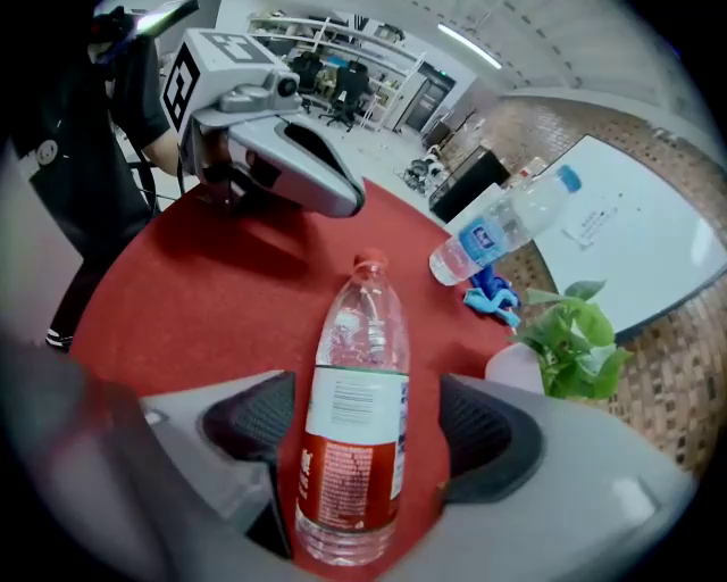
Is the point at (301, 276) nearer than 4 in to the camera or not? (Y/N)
N.
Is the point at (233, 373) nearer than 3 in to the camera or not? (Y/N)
N.
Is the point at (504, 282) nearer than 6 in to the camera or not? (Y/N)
N.
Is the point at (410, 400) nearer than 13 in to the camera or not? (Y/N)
Y.
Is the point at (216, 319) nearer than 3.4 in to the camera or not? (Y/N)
N.
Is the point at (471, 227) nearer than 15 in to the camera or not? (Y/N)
Y.
